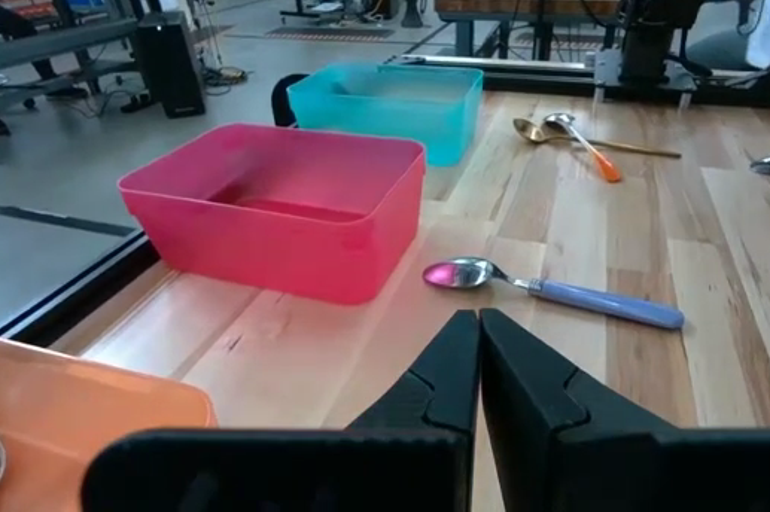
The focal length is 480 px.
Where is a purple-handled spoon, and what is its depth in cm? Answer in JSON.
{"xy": [554, 288], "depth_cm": 31.0}
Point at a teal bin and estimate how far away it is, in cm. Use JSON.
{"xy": [392, 107], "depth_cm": 46.3}
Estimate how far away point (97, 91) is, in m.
3.50
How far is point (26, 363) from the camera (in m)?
0.20
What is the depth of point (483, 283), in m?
0.32
